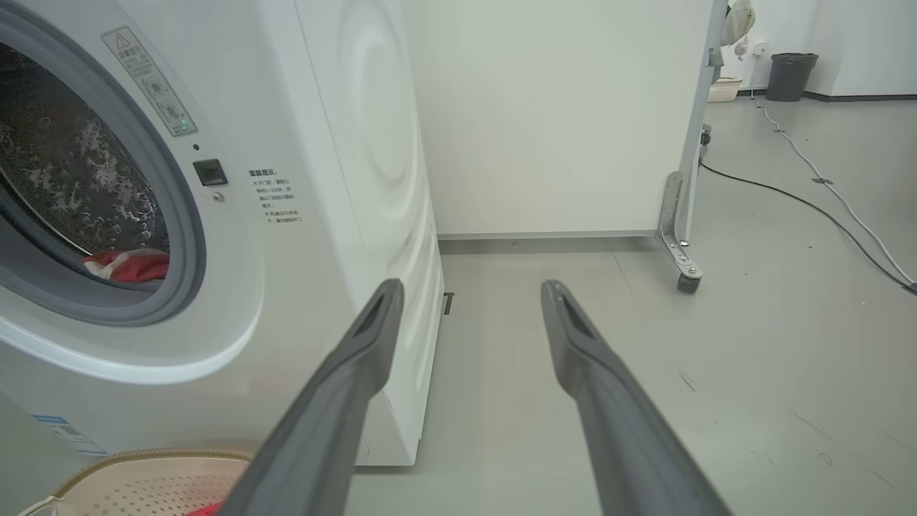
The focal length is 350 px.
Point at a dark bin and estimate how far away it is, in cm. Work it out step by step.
Location: (791, 74)
Edges: (770, 73), (808, 79)
Size in pixels = sqrt((808 - 770)^2 + (79 - 73)^2) = 38 px
Real size: about 22.5 cm
Depth = focal length * real size / size in pixels = 350 * 22.5 / 38 = 207.2 cm
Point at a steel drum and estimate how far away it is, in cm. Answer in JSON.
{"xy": [86, 172], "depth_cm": 53.0}
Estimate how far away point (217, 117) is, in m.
0.237
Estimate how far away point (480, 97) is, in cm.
74.5
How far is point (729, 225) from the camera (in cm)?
99.7
